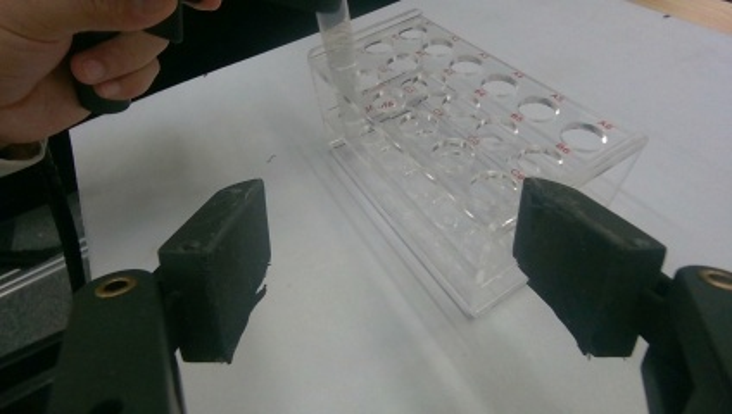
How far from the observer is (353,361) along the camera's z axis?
17.4 cm

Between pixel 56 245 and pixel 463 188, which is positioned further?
pixel 56 245

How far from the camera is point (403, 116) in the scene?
0.17 metres

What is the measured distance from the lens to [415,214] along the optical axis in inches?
7.82

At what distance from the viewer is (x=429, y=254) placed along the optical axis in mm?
202

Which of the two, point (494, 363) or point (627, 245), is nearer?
point (627, 245)

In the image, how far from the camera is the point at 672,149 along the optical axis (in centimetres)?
23.3

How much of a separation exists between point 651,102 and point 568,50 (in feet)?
0.27

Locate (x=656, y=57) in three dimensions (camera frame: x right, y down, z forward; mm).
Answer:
(230, -118, 294)

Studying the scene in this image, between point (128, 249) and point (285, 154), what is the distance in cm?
11.7

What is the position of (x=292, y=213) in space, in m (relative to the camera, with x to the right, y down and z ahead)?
(-0.046, 0.004, 0.237)

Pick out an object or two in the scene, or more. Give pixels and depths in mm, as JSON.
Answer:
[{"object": "tube", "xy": [340, 52], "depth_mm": 195}, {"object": "rack", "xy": [484, 164], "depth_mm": 148}]

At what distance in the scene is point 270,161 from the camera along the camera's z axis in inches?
10.60

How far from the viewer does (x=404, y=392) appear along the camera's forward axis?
0.536 ft

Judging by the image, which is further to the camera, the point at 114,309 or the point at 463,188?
the point at 463,188

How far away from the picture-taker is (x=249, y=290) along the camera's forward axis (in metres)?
0.09

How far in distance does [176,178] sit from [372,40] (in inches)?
6.55

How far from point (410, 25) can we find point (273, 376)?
0.683 feet
